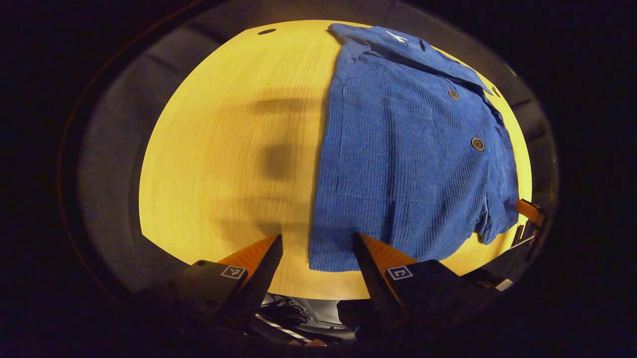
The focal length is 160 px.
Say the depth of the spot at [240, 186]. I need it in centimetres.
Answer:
17.4 centimetres
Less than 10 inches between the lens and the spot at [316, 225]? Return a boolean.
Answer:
true
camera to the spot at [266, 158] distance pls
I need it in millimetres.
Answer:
175 millimetres
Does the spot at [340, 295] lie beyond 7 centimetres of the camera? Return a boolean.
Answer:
true
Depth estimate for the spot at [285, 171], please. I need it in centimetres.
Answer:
17.2 centimetres
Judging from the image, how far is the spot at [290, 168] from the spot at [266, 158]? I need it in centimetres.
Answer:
3.2 centimetres
